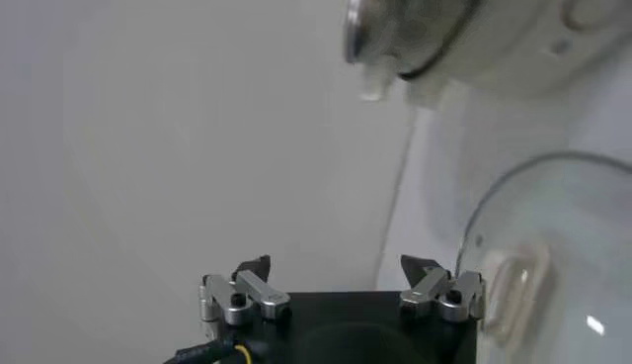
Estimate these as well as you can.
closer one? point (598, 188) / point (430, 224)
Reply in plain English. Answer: That would be point (598, 188).
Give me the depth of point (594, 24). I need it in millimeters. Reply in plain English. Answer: The camera is 267 mm from point (594, 24).
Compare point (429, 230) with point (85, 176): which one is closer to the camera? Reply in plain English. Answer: The nearer one is point (429, 230).
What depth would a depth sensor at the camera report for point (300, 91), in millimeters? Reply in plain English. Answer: It's about 678 mm away.
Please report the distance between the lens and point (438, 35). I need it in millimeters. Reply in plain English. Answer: Point (438, 35) sits about 290 mm away.
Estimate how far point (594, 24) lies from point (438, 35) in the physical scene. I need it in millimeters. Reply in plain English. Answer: My estimate is 123 mm.
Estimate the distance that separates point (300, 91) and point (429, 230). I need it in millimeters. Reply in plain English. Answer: My estimate is 376 mm.
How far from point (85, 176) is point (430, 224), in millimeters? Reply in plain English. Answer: I get 691 mm.
